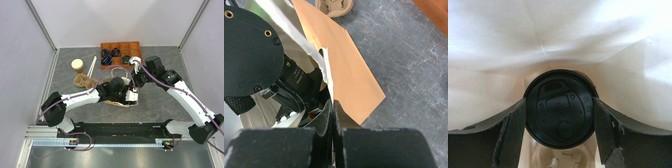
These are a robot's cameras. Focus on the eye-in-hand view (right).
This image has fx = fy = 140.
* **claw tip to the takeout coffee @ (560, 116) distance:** 0.6 in
